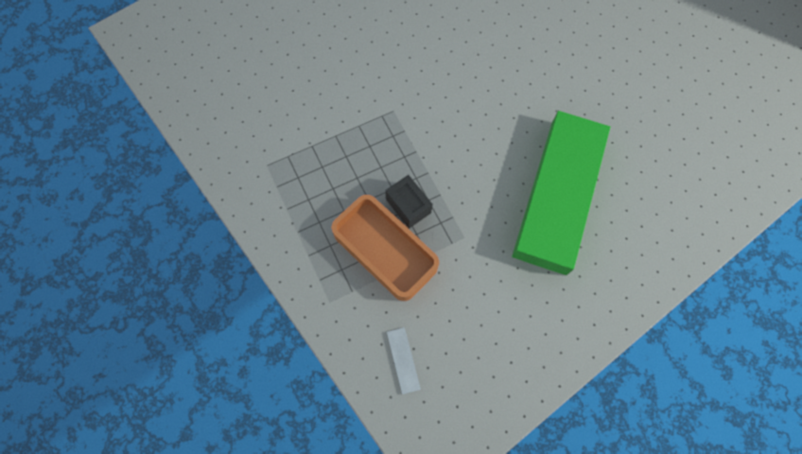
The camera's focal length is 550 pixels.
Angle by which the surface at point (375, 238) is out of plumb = 90 degrees
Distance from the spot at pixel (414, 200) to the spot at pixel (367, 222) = 8.5 cm
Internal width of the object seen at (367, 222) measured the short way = 7.2 cm
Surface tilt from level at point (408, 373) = 0 degrees
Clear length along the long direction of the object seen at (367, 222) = 15.3 cm
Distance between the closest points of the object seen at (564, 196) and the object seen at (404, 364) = 20.4 cm
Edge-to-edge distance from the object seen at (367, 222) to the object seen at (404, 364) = 4.1 cm
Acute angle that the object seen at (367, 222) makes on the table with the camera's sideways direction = 44 degrees
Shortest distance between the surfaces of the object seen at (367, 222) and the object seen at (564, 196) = 11.9 cm
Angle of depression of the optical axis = 71 degrees
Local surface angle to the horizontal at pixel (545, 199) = 0 degrees
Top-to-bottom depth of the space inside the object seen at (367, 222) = 2.5 cm
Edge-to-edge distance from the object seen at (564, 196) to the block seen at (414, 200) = 14.4 cm
